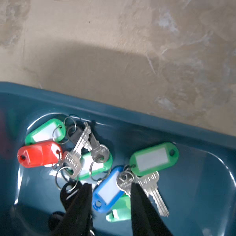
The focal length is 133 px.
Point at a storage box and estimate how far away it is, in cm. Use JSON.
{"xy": [67, 98], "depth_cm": 7.1}
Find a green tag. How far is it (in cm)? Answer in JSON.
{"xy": [154, 158], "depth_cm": 12.6}
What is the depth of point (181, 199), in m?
0.135
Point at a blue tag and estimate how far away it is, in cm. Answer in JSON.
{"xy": [107, 194], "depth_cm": 13.4}
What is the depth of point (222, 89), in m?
0.127
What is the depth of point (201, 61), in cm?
12.7
